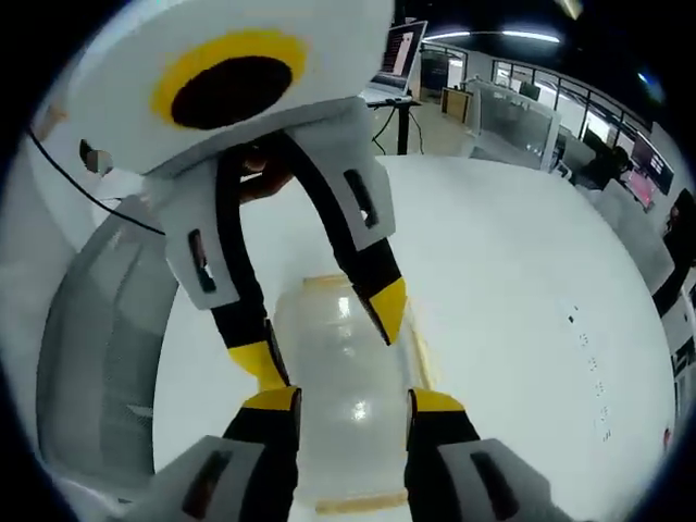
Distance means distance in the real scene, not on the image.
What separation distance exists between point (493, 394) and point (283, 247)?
0.33 metres

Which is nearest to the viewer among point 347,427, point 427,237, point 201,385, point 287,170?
point 287,170

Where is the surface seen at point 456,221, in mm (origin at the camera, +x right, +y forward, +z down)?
(176, 341, -94)

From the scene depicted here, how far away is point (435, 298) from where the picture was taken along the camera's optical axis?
257mm

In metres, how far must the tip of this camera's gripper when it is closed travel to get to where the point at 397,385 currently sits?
0.09

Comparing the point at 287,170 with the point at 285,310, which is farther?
the point at 285,310

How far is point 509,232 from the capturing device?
1.061 ft

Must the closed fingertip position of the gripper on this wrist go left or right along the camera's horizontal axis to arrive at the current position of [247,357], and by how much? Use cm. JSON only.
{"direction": "left", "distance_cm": 6.2}

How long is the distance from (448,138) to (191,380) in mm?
3321

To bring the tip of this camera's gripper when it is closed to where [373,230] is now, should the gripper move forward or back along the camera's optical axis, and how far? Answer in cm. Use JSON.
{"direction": "back", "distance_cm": 3.1}

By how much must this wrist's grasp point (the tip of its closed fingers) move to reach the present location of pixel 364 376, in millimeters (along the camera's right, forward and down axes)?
(4, 80, 40)

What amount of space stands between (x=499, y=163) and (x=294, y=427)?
2.489 ft

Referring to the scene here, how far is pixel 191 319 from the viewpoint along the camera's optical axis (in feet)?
0.84

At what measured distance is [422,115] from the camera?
3.26m

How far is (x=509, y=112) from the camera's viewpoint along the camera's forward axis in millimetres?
627

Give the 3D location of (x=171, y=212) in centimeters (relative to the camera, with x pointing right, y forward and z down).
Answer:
(-7.1, 6.8, -2.6)

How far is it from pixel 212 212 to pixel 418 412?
11.6cm

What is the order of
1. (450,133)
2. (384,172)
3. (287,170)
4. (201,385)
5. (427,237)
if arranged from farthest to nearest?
(450,133), (427,237), (201,385), (287,170), (384,172)

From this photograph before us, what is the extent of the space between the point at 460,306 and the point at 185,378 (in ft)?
1.12

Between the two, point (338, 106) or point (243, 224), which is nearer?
point (338, 106)

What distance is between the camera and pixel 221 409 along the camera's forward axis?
186mm

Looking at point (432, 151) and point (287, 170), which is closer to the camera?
point (287, 170)

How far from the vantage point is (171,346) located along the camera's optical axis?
0.23 m

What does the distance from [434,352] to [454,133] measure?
3575 millimetres

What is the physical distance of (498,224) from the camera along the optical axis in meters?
0.34

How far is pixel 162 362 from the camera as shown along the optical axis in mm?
214

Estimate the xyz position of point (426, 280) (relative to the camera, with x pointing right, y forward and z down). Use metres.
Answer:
(0.096, 0.274, 0.002)
